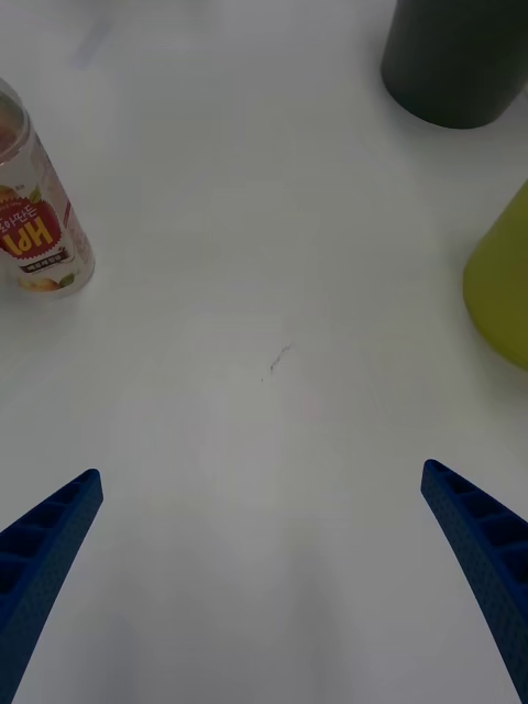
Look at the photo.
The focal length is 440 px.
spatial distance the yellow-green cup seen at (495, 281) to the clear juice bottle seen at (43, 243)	34.8 centimeters
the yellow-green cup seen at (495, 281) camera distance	35.3 centimeters
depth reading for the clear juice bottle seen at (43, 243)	29.5 centimeters
